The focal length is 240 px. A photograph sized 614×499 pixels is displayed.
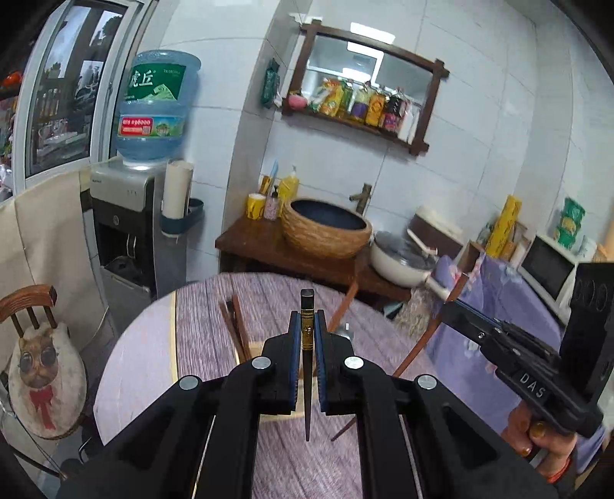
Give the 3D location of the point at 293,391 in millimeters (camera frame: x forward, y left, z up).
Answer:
(69, 5, -44)

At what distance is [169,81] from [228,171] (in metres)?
0.41

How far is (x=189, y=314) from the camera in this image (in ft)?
1.62

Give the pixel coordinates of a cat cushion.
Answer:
(38, 369)

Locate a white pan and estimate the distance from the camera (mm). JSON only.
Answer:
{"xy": [399, 260], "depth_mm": 809}

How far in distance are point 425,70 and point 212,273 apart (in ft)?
4.80

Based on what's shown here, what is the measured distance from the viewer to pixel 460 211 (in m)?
1.12

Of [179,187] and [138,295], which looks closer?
[179,187]

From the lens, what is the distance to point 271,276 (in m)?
0.72

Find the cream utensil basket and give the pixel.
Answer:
[255, 351]

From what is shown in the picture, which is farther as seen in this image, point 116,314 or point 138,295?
point 116,314

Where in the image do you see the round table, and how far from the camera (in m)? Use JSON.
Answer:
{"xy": [200, 330], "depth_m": 0.466}

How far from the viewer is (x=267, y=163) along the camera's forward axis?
3.713 ft

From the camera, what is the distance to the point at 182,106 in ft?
1.88

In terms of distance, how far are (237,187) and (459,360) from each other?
1235mm

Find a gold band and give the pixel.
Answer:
(307, 329)

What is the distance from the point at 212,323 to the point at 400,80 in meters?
1.29

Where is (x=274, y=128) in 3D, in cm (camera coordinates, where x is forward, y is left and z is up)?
(105.0, 16.7, 65.0)

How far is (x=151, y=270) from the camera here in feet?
2.33

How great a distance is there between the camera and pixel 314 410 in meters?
0.38

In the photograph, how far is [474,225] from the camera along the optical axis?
3.757 feet

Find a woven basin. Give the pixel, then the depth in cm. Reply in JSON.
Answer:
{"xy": [326, 230], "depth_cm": 81.2}

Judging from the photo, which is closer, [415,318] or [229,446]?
[229,446]
